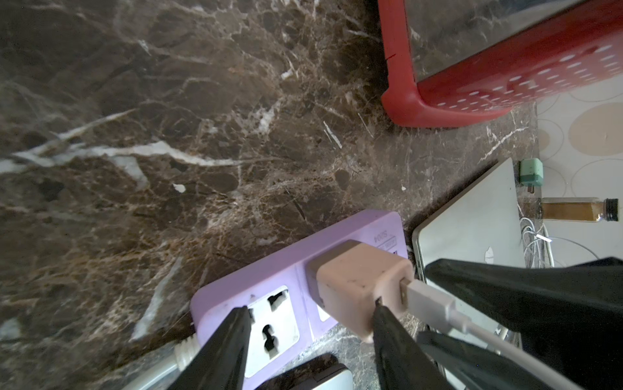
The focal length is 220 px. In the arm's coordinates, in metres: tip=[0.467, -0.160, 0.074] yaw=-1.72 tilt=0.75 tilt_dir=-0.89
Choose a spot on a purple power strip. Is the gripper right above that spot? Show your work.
Purple power strip: pixel (269, 280)
Going straight down, the gripper lands at: (279, 294)
Error right in the picture ≈ -0.005 m
Error up in the picture ≈ 0.008 m
Picture right, in the arm's axes = (cos(yaw), sin(yaw)) = (cos(-1.72), sin(-1.72)) = (-0.149, -0.989)
Picture up, in the arm's axes = (-sin(yaw), cos(yaw)) = (0.989, -0.149)
Move = error right × picture right + error up × picture up = -0.005 × (-0.149, -0.989) + 0.008 × (0.989, -0.149) = (0.009, 0.004) m
Target = tip + move = (0.467, -0.160) + (0.009, 0.004) = (0.476, -0.156) m
Length of the move = √(0.009² + 0.004²) = 0.010 m
Lined up (within 0.02 m)? 0.010 < 0.02, so yes
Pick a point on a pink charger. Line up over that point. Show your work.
Pink charger: pixel (357, 286)
Going straight down, the gripper lands at: (279, 294)
Error right in the picture ≈ 0.020 m
Error up in the picture ≈ 0.012 m
Picture right, in the arm's axes = (cos(yaw), sin(yaw)) = (cos(-1.72), sin(-1.72)) = (-0.149, -0.989)
Picture up, in the arm's axes = (-sin(yaw), cos(yaw)) = (0.989, -0.149)
Move = error right × picture right + error up × picture up = 0.020 × (-0.149, -0.989) + 0.012 × (0.989, -0.149) = (0.009, -0.022) m
Target = tip + move = (0.467, -0.160) + (0.009, -0.022) = (0.476, -0.182) m
Length of the move = √(0.009² + (-0.022)²) = 0.024 m
Lined up before the move (within 0.02 m)? 0.024 ≥ 0.02, so no
